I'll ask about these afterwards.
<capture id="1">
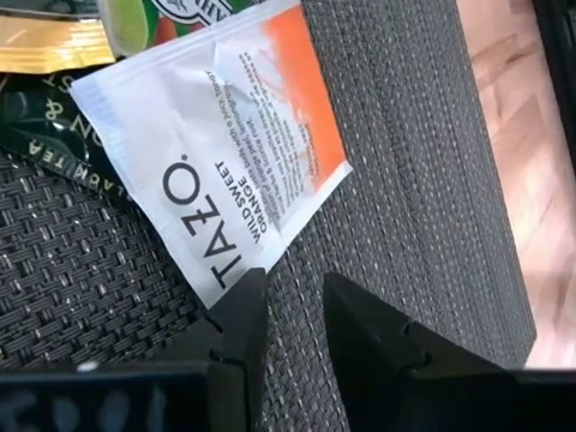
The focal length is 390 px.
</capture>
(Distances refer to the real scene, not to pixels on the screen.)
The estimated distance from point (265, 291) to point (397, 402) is 4.0 cm.
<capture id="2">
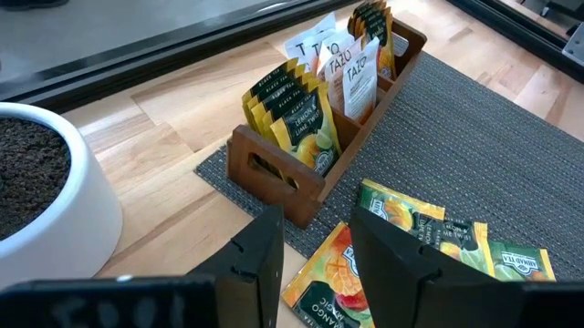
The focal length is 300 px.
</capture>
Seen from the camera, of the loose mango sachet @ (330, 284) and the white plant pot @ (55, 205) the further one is the loose mango sachet.
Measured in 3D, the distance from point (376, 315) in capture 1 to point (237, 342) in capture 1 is 3.0 cm.
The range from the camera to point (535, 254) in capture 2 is 26.2 cm.
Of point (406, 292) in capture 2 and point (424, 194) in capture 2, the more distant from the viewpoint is point (424, 194) in capture 2.
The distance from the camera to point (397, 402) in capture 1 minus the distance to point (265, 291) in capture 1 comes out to -3.0 cm.
